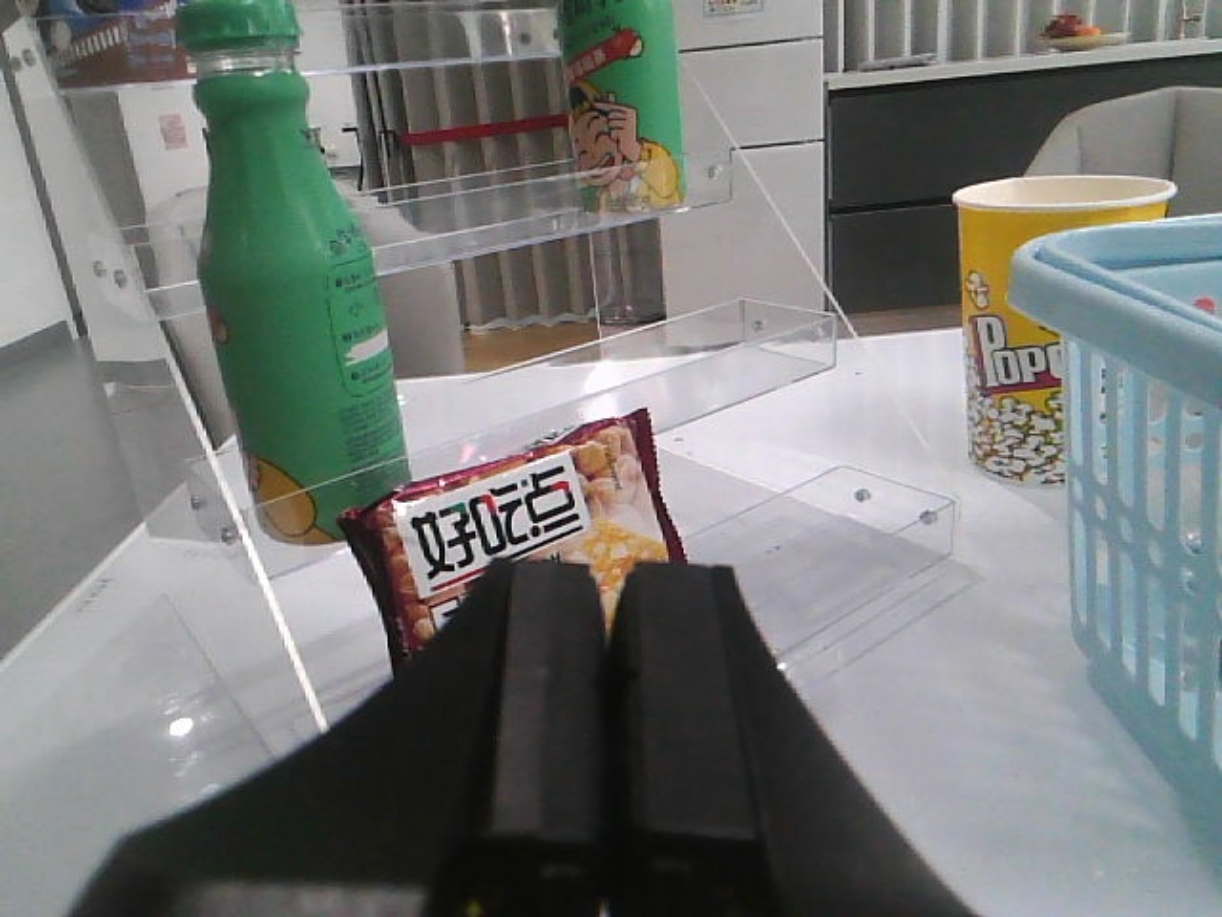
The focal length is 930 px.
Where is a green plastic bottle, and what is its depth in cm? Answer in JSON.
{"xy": [296, 287], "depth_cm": 34.7}
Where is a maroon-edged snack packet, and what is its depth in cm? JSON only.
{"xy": [520, 535], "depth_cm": 37.1}
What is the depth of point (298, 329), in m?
0.352
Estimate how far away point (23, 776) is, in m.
0.417
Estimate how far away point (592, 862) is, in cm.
7.0
